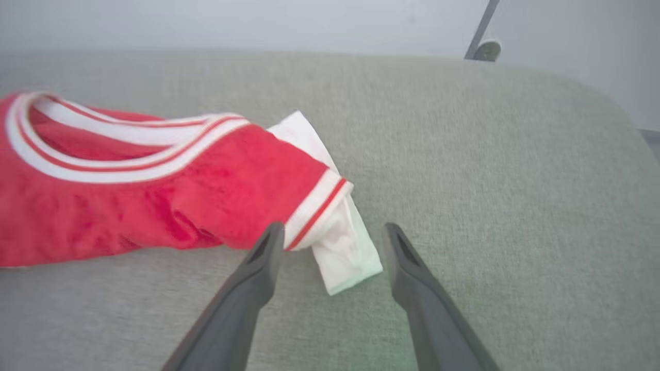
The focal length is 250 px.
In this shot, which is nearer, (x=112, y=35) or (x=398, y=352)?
(x=398, y=352)

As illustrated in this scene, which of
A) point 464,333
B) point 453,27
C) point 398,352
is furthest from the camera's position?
point 453,27

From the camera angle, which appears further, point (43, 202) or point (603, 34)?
point (603, 34)

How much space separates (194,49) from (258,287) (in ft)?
1.00

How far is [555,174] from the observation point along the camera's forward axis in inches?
7.66

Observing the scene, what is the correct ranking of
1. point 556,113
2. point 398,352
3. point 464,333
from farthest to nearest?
point 556,113
point 398,352
point 464,333

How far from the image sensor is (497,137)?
0.21 meters

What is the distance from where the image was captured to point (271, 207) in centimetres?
14.2

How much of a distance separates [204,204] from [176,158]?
0.131 ft

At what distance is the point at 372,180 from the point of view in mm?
189

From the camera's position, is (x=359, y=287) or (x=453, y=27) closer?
(x=359, y=287)

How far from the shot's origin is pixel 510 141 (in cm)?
21.0

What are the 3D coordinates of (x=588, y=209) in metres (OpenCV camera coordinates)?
(0.189, 0.018, 0.179)

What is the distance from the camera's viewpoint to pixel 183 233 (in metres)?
0.15

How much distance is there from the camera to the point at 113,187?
148 mm

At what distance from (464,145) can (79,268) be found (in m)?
0.29

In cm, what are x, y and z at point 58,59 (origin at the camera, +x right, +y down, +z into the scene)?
(-32.6, -15.2, 28.8)

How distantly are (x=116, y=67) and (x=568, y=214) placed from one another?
43.9cm

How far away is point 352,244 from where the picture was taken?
14.1 cm

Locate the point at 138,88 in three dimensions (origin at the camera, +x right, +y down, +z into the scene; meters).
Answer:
(-0.187, -0.096, 0.246)

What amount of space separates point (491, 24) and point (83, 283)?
2.015 feet

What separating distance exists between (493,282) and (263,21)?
1.488 ft

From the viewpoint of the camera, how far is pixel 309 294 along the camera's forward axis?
0.15 metres
